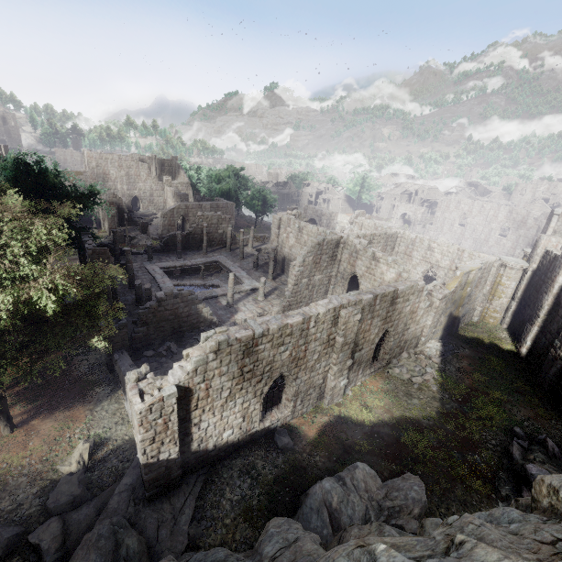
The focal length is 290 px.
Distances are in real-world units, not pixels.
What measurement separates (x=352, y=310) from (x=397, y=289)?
4242 mm

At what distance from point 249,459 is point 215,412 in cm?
361

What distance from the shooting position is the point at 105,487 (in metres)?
12.4

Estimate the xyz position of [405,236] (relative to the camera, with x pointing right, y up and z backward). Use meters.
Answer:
(13.85, 4.91, -32.75)

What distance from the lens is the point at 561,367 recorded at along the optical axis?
18.4 meters

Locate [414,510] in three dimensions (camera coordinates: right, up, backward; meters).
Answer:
(4.56, -7.83, -10.19)

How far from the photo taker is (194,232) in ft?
130

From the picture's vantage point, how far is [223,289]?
29230 mm

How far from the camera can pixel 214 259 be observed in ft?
120

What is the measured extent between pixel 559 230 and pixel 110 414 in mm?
44554

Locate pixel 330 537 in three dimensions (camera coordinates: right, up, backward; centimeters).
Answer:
(163, -847, -983)

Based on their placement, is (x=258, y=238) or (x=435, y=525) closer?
(x=435, y=525)

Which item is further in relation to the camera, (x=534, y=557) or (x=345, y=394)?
(x=345, y=394)

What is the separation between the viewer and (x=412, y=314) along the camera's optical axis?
783 inches

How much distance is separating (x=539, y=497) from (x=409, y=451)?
31.6ft

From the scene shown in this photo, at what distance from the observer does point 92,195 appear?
1031 inches

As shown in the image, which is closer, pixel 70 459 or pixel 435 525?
pixel 435 525

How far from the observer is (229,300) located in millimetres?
26428

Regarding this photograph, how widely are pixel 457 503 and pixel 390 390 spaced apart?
21.8ft

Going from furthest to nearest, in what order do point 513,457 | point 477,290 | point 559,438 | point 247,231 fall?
point 247,231, point 477,290, point 559,438, point 513,457

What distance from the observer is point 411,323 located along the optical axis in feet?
66.6

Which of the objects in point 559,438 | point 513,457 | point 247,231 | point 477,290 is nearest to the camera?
point 513,457

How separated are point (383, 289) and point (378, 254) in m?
8.31
